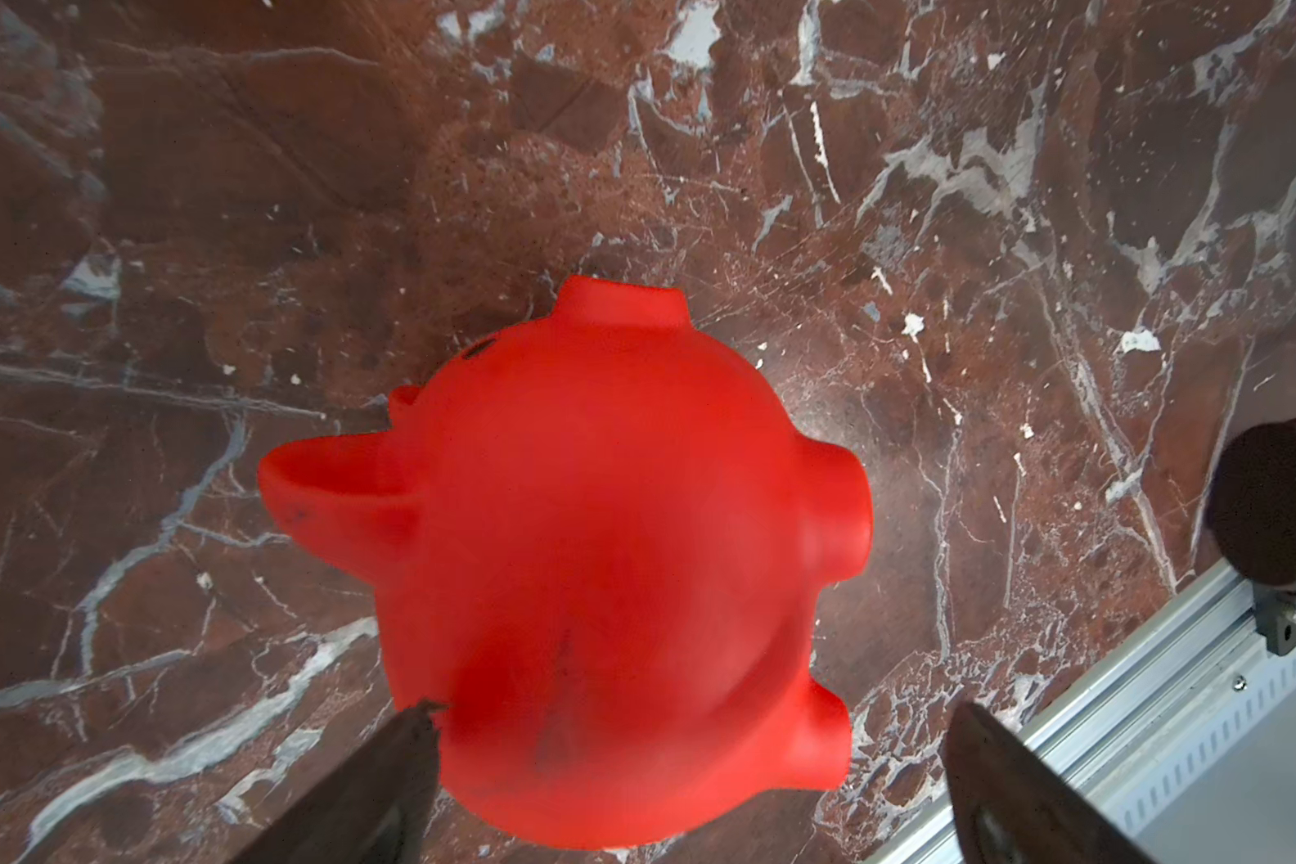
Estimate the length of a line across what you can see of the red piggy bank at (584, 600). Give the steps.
True span ≈ 9.5 cm
Edges: (402, 706), (845, 450)
Apparent span = sqrt((845 - 402)^2 + (706 - 450)^2) = 512 px
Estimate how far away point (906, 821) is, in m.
0.276
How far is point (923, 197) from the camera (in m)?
0.209
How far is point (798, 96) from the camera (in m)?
0.186
